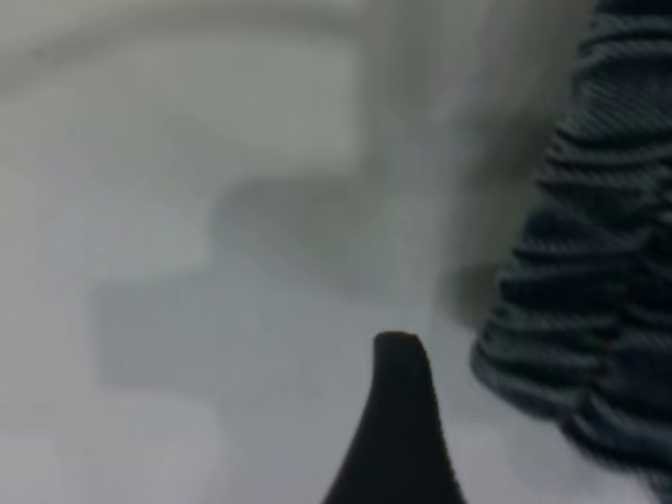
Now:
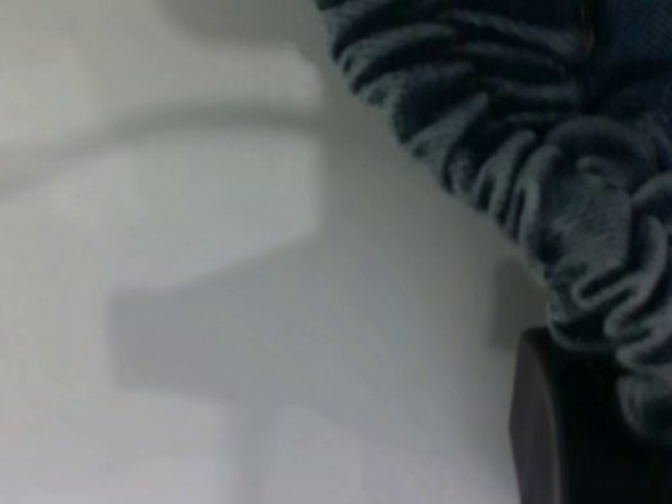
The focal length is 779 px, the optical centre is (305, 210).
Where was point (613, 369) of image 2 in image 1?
on the gripper
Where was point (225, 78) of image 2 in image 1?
out of view
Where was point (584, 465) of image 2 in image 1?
on the gripper
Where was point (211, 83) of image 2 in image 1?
out of view
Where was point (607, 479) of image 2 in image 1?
on the gripper
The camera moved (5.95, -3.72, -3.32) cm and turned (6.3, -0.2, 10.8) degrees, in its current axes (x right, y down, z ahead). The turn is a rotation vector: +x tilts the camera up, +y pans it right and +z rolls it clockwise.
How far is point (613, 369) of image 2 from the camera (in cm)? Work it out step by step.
In image 1: it moves with the camera, so can't triangulate
Estimated depth ≈ 11.6 cm
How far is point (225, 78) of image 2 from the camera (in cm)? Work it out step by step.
In image 1: out of view, so can't triangulate
Estimated depth ≈ 16.9 cm
